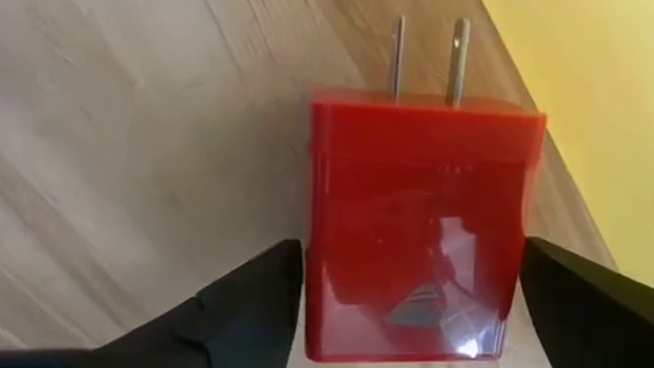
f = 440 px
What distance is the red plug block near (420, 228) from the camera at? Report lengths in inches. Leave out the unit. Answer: 3.3
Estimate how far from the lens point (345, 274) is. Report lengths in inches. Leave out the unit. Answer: 3.4
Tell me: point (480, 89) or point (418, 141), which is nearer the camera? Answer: point (418, 141)
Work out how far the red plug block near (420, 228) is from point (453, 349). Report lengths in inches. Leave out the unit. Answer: 1.1
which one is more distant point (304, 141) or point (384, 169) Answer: point (304, 141)
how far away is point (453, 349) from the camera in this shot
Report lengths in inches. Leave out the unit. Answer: 3.5
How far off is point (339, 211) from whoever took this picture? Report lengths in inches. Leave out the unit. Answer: 3.2
